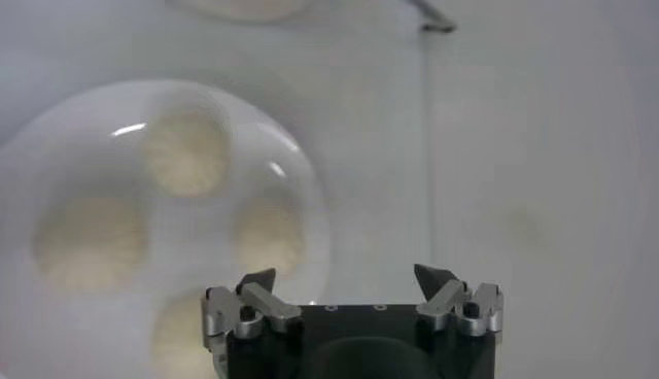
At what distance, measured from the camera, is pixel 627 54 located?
31.6 cm

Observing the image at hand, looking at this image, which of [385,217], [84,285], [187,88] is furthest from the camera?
[385,217]

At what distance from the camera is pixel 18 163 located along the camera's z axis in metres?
0.270

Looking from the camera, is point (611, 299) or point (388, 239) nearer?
point (611, 299)

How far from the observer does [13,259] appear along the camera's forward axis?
0.271 meters

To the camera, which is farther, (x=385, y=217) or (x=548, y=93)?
(x=385, y=217)

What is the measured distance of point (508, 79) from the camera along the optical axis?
41.8 cm

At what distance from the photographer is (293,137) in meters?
0.417

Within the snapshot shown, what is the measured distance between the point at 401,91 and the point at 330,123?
0.139 m

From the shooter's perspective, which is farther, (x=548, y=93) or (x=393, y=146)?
(x=393, y=146)

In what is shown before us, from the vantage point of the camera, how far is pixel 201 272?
0.348m

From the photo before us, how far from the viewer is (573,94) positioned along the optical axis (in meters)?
0.355

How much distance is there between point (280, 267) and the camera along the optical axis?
0.387 metres

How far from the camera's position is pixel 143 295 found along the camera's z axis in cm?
32.2

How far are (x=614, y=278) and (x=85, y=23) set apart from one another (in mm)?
560

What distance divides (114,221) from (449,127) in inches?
17.11

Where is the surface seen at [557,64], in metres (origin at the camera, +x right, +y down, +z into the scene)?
(0.248, -0.144, 0.369)

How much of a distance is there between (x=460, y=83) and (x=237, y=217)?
1.167ft

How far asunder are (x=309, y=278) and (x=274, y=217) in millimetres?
83

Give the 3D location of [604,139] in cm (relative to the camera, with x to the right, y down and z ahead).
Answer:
(26.9, -5.5, 33.1)

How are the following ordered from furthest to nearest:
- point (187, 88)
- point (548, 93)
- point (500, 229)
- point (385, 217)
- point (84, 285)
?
point (385, 217), point (500, 229), point (548, 93), point (187, 88), point (84, 285)

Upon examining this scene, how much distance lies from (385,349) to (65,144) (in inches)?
12.32

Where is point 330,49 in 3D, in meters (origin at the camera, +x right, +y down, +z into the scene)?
(-0.003, -0.195, 0.454)
